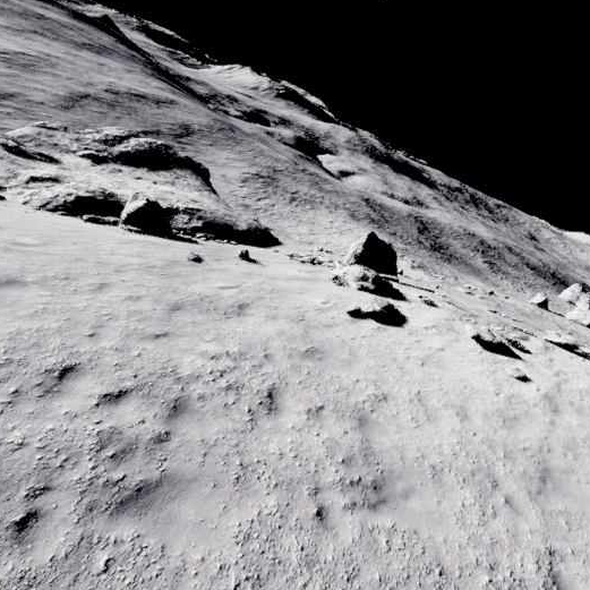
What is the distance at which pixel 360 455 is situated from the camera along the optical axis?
7.46 metres

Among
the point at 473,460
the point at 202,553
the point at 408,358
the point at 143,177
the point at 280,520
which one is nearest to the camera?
the point at 202,553

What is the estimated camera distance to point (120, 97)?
232 feet

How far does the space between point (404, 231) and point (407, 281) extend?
52855 mm

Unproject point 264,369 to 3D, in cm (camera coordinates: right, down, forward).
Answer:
(-76, 182, 891)

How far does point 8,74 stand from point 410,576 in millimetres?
79930

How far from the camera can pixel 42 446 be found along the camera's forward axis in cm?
524

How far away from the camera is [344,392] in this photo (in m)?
9.15

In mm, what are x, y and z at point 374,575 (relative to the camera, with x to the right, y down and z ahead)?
(1140, 4076, 5476)

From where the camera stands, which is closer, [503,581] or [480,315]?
[503,581]

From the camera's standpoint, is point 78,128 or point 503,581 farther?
point 78,128

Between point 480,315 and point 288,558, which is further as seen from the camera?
point 480,315

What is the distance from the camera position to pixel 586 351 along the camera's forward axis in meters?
15.3

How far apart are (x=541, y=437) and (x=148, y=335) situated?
10092 mm

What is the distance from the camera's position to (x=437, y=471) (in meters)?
7.81

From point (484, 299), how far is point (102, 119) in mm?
60618

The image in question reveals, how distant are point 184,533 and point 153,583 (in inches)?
26.2

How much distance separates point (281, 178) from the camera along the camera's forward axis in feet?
231

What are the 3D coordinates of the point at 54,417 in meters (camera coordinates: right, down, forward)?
(-3.87, 1.96, 5.73)

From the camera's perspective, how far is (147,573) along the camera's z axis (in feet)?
14.6

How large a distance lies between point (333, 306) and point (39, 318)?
31.0 feet

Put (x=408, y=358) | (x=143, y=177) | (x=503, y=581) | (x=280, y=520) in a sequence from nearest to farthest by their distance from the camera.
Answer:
1. (x=280, y=520)
2. (x=503, y=581)
3. (x=408, y=358)
4. (x=143, y=177)

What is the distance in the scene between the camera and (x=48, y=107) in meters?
50.5
